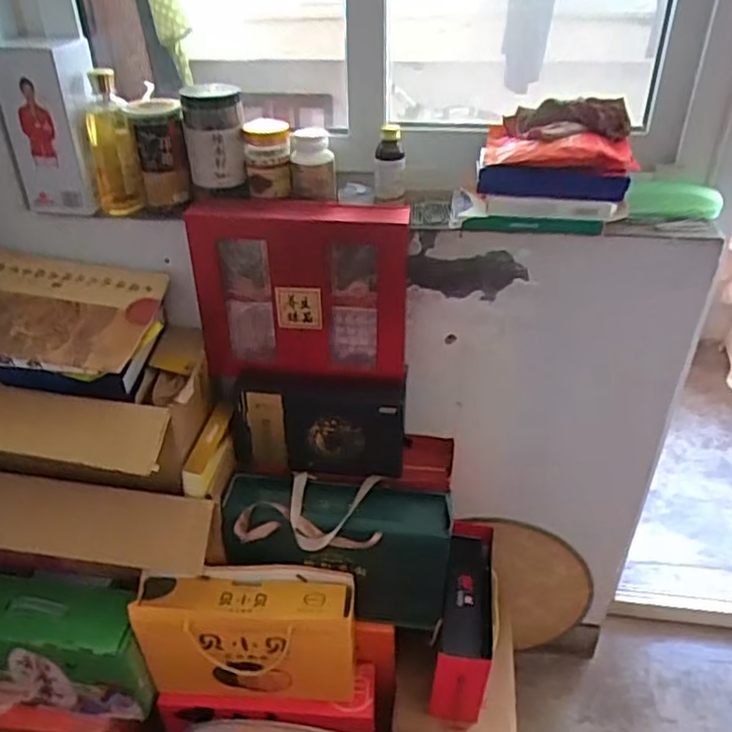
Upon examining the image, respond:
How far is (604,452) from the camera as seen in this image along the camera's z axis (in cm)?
122.3

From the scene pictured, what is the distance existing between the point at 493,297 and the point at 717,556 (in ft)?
4.040

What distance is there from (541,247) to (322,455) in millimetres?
486

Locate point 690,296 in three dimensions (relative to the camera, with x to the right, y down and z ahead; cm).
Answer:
(48.6, -10.4, 99.7)

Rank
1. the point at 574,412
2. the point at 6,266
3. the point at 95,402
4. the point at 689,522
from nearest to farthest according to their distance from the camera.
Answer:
the point at 95,402, the point at 6,266, the point at 574,412, the point at 689,522

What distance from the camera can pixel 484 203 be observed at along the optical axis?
96.1cm

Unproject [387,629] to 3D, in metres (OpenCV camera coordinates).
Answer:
(0.038, 0.477, 1.204)

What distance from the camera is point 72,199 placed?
102.7 cm

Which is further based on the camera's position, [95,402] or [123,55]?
[123,55]

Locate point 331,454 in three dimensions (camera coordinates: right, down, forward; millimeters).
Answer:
(-57, 148, 1114)

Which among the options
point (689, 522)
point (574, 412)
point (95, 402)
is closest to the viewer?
point (95, 402)

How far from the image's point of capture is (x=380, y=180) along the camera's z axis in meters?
1.033

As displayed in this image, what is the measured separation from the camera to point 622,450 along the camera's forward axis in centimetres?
122.3

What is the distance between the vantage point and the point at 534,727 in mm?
1404

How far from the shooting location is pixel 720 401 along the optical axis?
8.010ft

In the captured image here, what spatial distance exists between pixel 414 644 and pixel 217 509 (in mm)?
481

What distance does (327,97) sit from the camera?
8.479 feet

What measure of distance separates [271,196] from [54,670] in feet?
2.820

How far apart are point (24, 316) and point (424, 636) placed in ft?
2.903

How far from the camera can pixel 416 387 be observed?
1.145 meters

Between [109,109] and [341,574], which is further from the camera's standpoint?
[341,574]

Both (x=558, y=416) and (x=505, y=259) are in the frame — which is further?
(x=558, y=416)

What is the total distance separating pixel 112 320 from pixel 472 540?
2.631 ft
